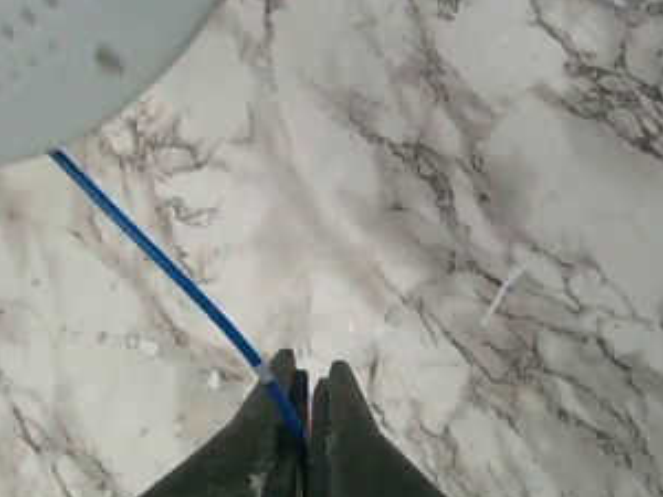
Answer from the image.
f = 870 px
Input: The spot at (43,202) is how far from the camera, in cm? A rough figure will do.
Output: 46
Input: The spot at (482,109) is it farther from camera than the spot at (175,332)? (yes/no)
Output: No.
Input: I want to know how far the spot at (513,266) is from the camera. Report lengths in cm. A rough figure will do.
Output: 32
